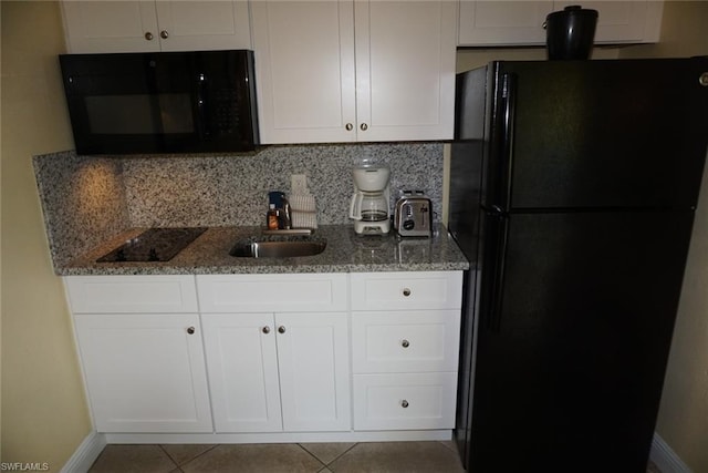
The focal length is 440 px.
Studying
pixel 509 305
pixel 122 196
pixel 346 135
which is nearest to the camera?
pixel 509 305

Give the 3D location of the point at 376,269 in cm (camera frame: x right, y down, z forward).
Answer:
(9, 13, 177)

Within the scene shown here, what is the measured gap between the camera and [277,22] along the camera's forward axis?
1.77 meters

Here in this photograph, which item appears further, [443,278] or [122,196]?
[122,196]

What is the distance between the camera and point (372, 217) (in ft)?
7.04

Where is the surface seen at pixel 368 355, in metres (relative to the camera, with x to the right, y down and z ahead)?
(0.06, 0.51, 1.89)

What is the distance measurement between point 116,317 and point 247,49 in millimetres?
1242

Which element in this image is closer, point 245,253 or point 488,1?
point 488,1

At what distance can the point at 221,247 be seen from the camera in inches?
79.0

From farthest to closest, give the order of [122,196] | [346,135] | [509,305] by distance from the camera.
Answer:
[122,196], [346,135], [509,305]

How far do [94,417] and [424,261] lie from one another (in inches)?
64.7

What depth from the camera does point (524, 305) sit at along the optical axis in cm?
160

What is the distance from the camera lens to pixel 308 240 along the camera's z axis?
222cm

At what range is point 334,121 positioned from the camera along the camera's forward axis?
1.88 metres

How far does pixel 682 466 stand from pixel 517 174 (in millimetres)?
1415

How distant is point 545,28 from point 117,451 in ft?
8.44

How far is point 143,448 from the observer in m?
2.06

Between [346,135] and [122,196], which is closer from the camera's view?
[346,135]

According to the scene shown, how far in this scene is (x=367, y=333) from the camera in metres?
1.86

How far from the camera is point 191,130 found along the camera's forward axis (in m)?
1.80

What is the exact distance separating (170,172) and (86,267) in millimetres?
697

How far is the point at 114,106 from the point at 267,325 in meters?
1.10

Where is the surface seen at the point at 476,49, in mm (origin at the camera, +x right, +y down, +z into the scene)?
(565, -865, 2018)
